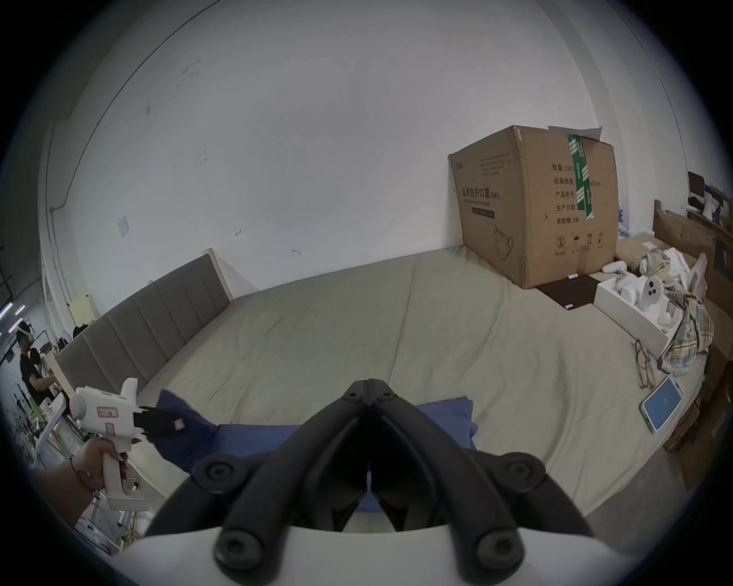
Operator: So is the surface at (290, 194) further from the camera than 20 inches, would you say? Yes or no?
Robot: Yes.
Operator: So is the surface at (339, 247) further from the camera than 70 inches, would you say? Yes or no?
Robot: No.
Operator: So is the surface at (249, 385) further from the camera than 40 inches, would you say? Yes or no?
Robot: No.
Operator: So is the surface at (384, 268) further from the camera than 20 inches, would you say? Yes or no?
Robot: Yes.
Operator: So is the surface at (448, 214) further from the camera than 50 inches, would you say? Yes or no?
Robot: No.
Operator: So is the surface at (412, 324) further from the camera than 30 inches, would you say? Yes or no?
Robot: No.
